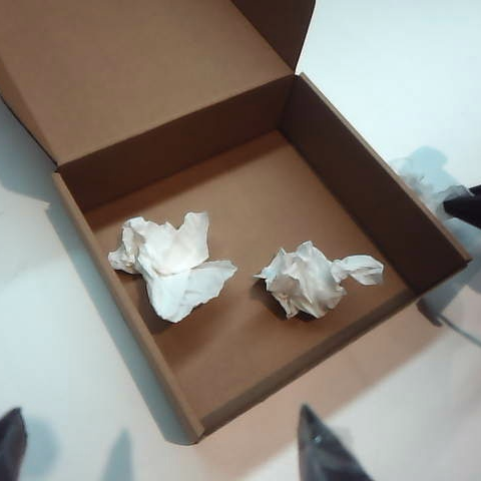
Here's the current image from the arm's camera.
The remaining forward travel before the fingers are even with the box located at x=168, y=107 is 26.6 centimeters.
